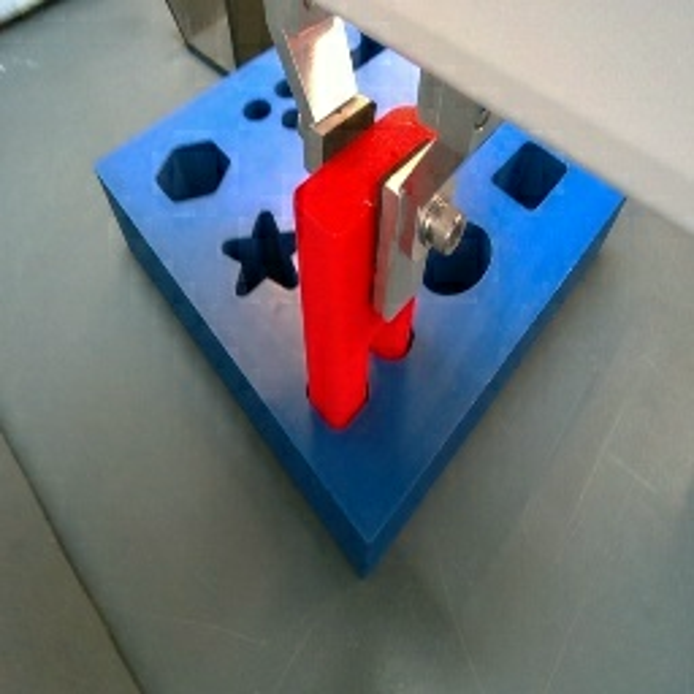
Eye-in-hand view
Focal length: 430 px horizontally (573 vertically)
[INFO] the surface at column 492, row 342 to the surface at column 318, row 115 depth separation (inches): 2.8
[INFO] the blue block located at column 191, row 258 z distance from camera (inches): 8.6
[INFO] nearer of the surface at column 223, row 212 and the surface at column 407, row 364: surface at column 407, row 364
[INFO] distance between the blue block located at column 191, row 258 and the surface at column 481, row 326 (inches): 5.8
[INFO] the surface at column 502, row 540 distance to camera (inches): 8.1
